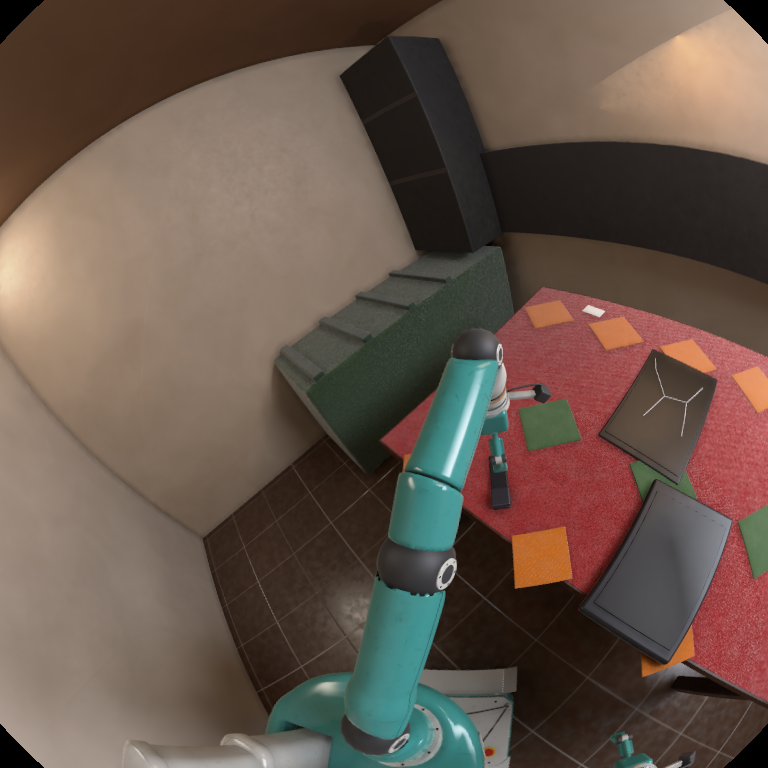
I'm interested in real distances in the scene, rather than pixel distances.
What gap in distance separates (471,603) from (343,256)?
6.584 ft

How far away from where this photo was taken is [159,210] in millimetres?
1107

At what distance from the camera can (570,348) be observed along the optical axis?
0.945 meters

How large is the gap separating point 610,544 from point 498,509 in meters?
0.290

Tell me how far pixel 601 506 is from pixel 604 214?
4.781 feet

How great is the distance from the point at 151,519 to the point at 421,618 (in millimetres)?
1998

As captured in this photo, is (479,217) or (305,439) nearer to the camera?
(479,217)

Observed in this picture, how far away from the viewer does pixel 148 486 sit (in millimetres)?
1513

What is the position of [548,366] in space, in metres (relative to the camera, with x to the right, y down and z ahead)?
(0.549, -0.058, 0.931)

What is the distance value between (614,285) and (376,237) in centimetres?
156.4

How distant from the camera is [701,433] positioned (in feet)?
1.678

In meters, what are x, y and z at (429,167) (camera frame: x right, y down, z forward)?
(0.261, -1.240, 1.457)

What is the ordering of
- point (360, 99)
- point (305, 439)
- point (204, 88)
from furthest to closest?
1. point (305, 439)
2. point (360, 99)
3. point (204, 88)

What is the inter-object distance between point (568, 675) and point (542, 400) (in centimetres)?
119.1

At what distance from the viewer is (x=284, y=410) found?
1956 millimetres

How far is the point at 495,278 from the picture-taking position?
73.56 inches

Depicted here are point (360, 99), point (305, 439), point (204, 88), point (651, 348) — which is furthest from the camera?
point (305, 439)

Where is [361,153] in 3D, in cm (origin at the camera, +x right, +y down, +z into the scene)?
(-14.5, -148.5, 160.3)

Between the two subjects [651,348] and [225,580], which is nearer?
[651,348]

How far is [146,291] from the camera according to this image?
1.222 metres

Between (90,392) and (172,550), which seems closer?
(90,392)

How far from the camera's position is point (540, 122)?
1089 millimetres

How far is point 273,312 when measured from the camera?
66.82 inches
